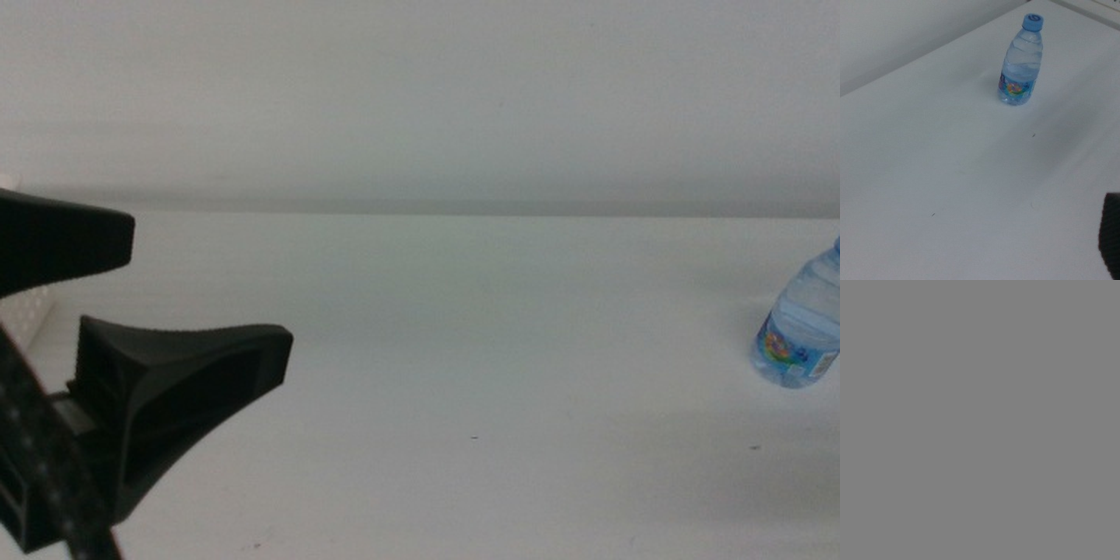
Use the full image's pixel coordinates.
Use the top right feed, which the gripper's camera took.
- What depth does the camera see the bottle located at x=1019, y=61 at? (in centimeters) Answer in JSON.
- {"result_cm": 59.1}
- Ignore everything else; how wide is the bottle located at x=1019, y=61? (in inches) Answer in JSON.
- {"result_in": 2.4}
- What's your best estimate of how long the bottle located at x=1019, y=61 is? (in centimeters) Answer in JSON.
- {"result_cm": 16.8}
